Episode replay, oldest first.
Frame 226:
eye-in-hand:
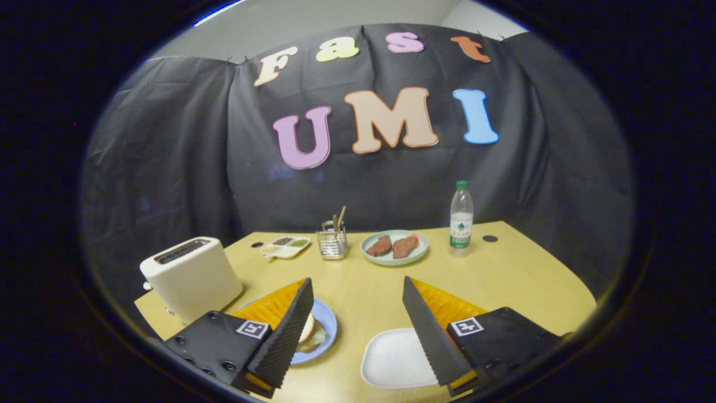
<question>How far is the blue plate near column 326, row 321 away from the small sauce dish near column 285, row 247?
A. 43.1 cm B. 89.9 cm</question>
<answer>A.</answer>
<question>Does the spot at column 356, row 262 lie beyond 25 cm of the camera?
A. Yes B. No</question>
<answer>A.</answer>
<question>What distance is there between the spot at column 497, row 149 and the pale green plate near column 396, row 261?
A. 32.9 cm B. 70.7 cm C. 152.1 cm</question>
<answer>B.</answer>
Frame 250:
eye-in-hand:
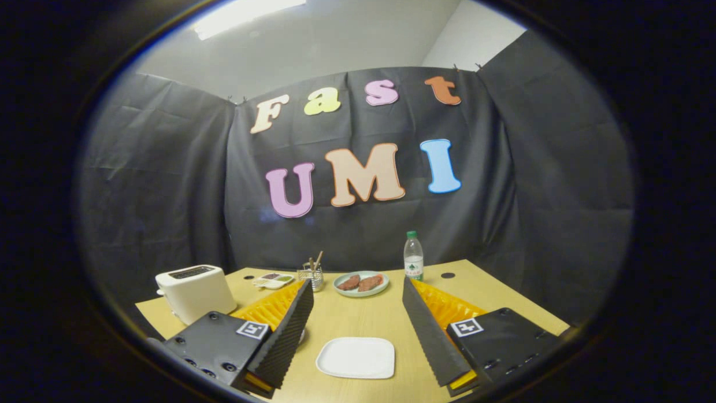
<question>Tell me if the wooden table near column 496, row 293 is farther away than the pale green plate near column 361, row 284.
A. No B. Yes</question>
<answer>A.</answer>
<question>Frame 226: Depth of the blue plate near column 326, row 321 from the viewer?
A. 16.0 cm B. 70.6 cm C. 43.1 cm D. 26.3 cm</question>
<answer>D.</answer>
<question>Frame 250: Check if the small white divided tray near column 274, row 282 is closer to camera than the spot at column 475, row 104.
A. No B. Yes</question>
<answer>B.</answer>
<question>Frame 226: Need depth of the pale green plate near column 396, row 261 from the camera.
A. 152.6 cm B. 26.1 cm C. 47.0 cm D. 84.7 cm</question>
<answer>C.</answer>
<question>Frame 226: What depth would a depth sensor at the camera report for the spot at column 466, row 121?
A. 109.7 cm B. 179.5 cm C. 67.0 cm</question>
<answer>C.</answer>
